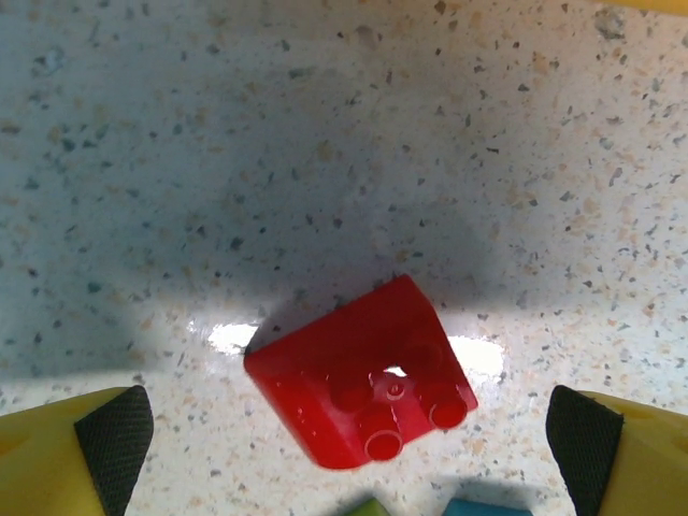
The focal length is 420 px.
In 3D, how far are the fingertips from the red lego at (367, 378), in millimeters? About 8 mm.
